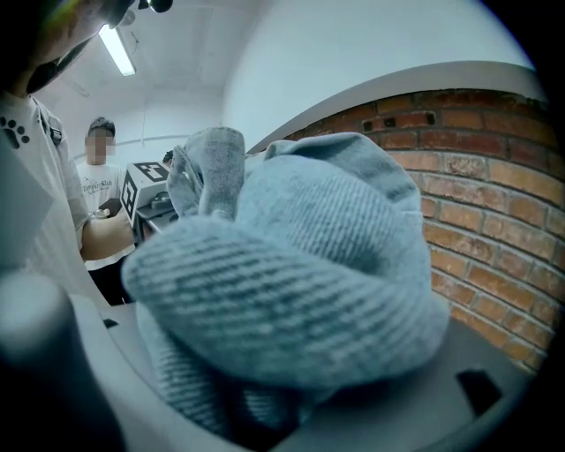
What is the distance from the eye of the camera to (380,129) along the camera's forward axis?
0.921ft

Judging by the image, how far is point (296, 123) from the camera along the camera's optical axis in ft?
1.49

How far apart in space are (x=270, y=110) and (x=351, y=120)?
0.40m

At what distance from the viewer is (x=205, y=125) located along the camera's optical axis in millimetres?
1844

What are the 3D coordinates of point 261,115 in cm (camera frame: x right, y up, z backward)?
(-9.1, 62.7, -62.4)

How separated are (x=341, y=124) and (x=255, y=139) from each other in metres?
0.54

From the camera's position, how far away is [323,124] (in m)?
0.46

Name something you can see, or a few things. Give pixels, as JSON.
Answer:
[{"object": "bunched clothes", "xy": [300, 283]}]

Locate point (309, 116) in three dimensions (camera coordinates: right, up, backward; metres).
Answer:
(0.112, 0.392, -0.389)

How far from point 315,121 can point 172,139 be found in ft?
8.11

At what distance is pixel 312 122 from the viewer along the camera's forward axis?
0.44m

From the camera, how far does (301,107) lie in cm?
36.4

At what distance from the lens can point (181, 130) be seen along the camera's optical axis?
1690mm

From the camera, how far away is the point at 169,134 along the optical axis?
63.94 inches
